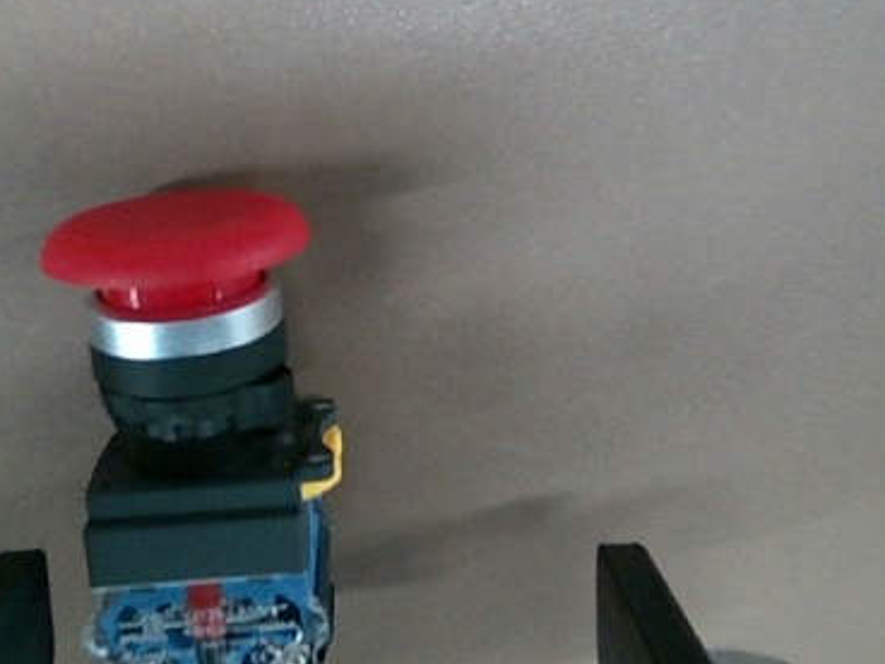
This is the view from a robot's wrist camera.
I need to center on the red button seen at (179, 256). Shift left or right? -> To line up with the red button seen at (179, 256), the gripper must shift left.
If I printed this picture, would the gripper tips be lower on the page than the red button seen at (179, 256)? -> Yes.
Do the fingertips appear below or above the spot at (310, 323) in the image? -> In the image, the fingertips are below the spot at (310, 323).
